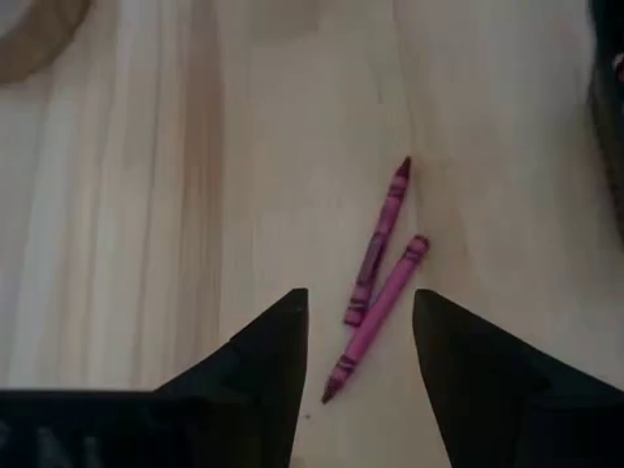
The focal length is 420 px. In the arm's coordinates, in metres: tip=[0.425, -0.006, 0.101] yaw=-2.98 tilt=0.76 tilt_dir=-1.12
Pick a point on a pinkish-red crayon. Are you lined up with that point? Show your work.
Pinkish-red crayon: at (365, 333)
Spot straight below the gripper: (404, 351)
Error right in the image ≈ -0.017 m
Error up in the image ≈ 0.008 m
Image right, in the arm's axes = (cos(yaw), sin(yaw)) = (cos(-2.98), sin(-2.98)) = (-0.987, -0.161)
Image up, in the arm's axes = (-sin(yaw), cos(yaw)) = (0.161, -0.987)
Move = error right × image right + error up × image up = -0.017 × (-0.987, -0.161) + 0.008 × (0.161, -0.987) = (0.018, -0.005) m
Target = tip + move = (0.425, -0.006) + (0.018, -0.005) = (0.443, -0.011) m
Length of the move = √(0.018² + (-0.005)²) = 0.019 m
Lined up (within 0.02 m)? 0.019 < 0.02, so yes
